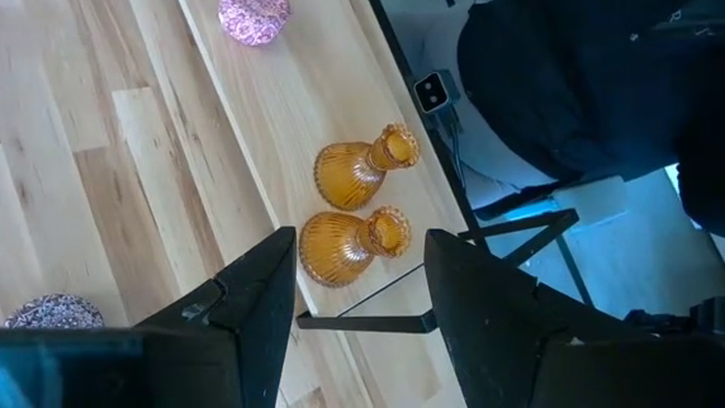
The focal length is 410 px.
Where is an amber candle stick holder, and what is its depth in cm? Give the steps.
Pixel: (344, 238)
Endpoints: (352, 216), (358, 278)
Apparent span = √((358 − 352)² + (278 − 216)²) = 62 px
True span ≈ 5.6 cm
Distance from the camera = focal length × true span / apparent span = 410 × 5.6 / 62 = 37.0 cm
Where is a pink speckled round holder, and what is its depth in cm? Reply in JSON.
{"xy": [254, 4], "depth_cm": 37.1}
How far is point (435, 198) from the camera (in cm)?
46.8
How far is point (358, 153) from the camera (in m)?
0.379
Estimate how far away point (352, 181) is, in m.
0.380
